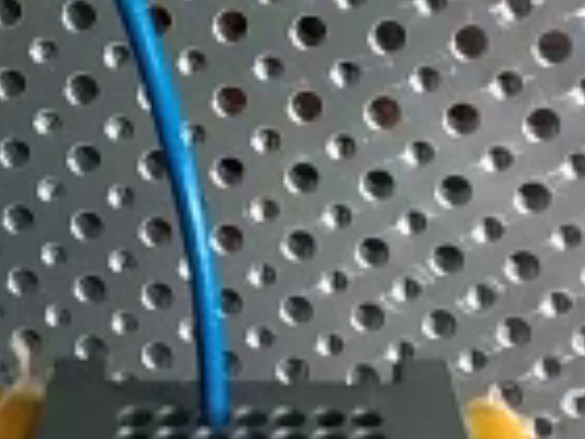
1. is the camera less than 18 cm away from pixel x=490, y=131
no
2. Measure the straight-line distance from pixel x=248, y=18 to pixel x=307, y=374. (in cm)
Roughly 11.1 cm in a straight line.
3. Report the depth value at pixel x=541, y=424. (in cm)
About 36.4 cm from the camera.
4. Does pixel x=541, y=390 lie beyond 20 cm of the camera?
yes
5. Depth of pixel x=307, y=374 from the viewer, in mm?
That's 371 mm.
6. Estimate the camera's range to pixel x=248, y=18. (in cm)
Somewhere near 32.0 cm.
